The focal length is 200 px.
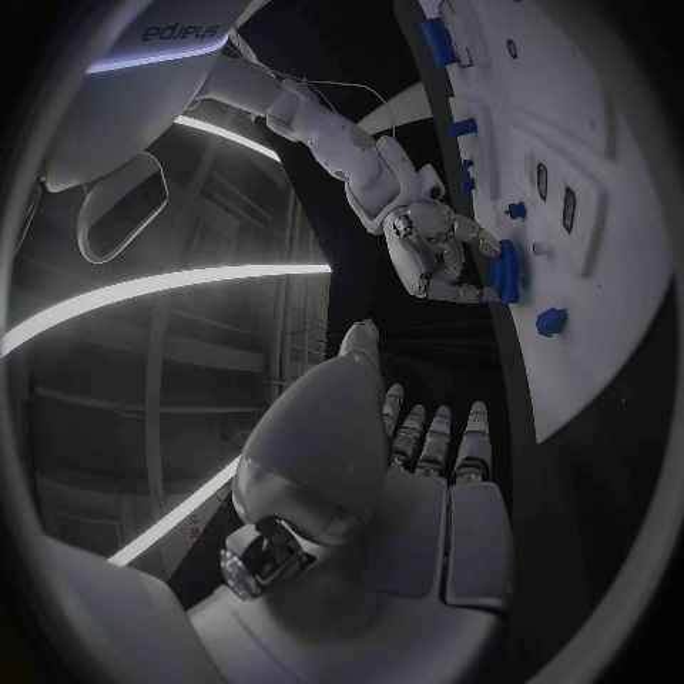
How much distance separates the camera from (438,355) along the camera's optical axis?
94.6 centimetres

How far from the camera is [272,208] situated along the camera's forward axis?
2.642m

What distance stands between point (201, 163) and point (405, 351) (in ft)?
9.263

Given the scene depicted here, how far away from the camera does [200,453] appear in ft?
6.130

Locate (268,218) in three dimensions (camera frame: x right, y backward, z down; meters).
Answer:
(-1.140, -2.560, -1.480)

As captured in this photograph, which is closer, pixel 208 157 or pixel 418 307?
pixel 418 307

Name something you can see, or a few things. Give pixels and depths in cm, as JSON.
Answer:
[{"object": "gear", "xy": [506, 272], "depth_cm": 18.2}]

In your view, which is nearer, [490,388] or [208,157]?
[490,388]

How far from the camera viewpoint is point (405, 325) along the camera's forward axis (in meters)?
1.173

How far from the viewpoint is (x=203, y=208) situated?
181.3 centimetres

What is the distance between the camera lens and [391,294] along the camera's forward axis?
1.291 meters

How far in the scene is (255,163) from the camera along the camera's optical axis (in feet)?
7.613

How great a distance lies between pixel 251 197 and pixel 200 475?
10.149 ft

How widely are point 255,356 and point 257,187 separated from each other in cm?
205.5

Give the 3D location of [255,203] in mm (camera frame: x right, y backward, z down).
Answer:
(-1308, -2409, -1638)

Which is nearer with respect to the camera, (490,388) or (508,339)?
(508,339)

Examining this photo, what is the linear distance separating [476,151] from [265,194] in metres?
3.183

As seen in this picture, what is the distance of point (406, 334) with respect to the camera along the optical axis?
3.706ft
